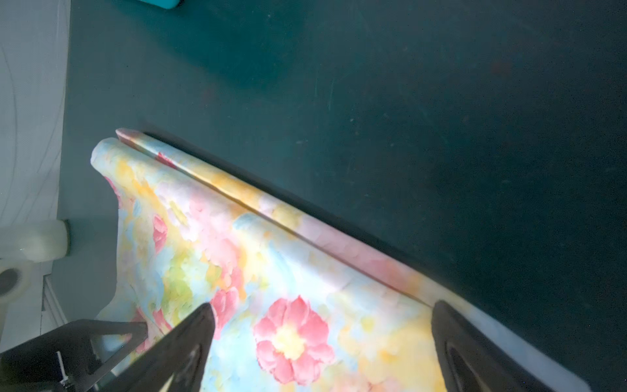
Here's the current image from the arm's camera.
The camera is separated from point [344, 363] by 11 centimeters.
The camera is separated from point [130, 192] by 22 centimeters.
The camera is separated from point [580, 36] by 8 centimeters.
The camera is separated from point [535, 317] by 9 centimeters.
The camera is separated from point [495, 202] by 9 centimeters.
